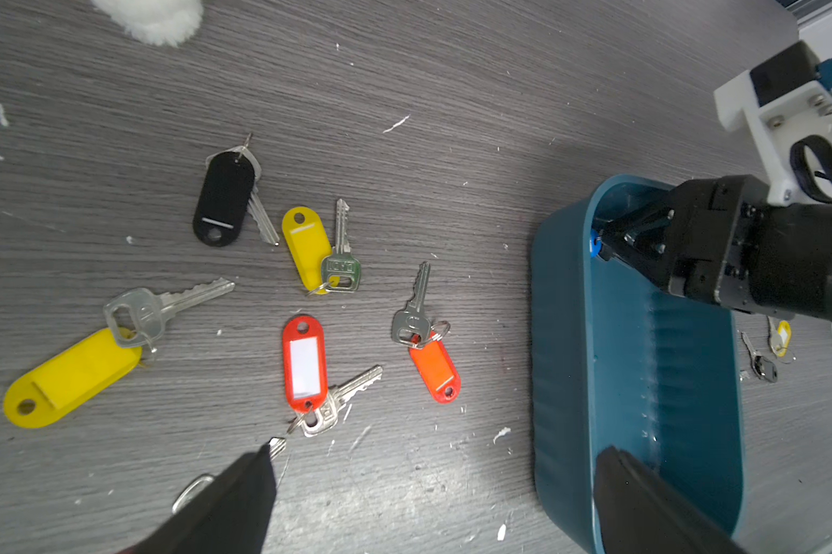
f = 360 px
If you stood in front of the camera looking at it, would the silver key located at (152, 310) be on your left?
No
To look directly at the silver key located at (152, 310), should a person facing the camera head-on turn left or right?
Right
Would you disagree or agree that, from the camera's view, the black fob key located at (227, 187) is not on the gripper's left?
Disagree
